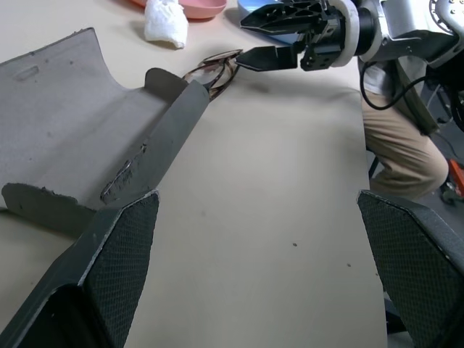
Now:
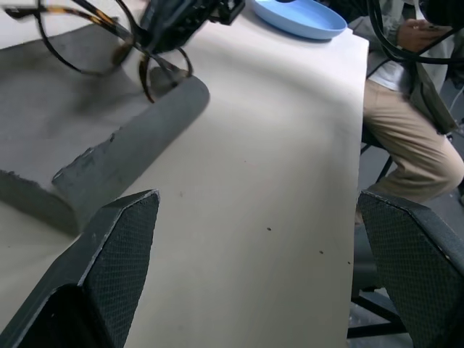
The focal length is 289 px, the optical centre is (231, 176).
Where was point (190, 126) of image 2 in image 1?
[197, 131]
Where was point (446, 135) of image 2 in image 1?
[428, 136]
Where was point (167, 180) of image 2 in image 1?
[181, 185]
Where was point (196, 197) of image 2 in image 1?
[210, 201]
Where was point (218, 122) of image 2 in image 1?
[224, 127]
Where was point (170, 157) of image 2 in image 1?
[181, 162]
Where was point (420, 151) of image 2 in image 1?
[405, 151]
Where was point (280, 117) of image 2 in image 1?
[281, 121]
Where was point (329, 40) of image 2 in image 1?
hidden
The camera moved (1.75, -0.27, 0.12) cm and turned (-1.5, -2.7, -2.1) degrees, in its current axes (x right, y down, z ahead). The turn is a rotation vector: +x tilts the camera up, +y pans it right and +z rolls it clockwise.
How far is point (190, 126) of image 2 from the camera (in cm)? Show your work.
Match in image 1: (197, 131)
Lens distortion: small
Corrected for the turn = (197, 131) rotated by (1.5, 2.7, 2.1) degrees = (212, 122)
Disparity in x = 212 - 190 = 22 px
Pixels from centre = 212 - 231 = -19 px
Depth = (focal length × move right - pixels from centre × move ahead) / disparity = (289 × 1.75 - (-19) × 0.12) / 22 = (505.75 - (-2.28)) / 22 = 508.03 / 22 = 23.1 cm
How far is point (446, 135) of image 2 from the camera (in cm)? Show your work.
Match in image 1: (428, 136)
Lens distortion: small
Corrected for the turn = (428, 136) rotated by (1.5, 2.7, 2.1) degrees = (451, 135)
Disparity in x = 451 - 446 = 5 px, too small to triangulate
Depth ≈ 85.9 cm
